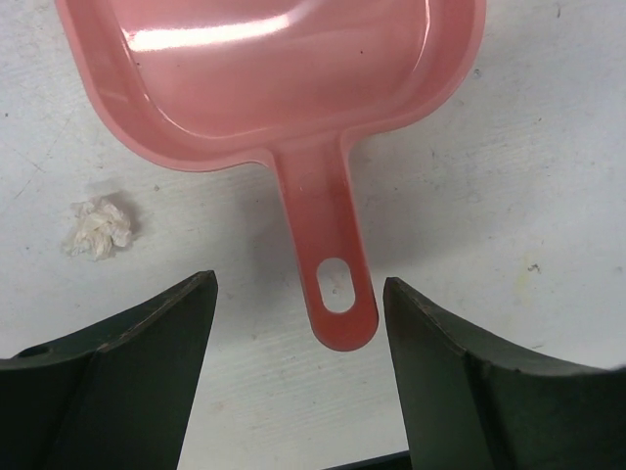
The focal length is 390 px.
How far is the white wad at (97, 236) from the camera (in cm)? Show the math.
True size ≈ 2.7 cm
Opposite edges: (93, 258), (105, 199)
Apparent size = √((105 − 93)² + (258 − 199)²) = 60 px
Distance = focal length × true size ÷ apparent size = 390 × 2.7 ÷ 60 = 17.6 cm
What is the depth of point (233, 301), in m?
0.194
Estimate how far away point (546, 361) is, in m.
0.074
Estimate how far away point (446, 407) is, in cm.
7.8
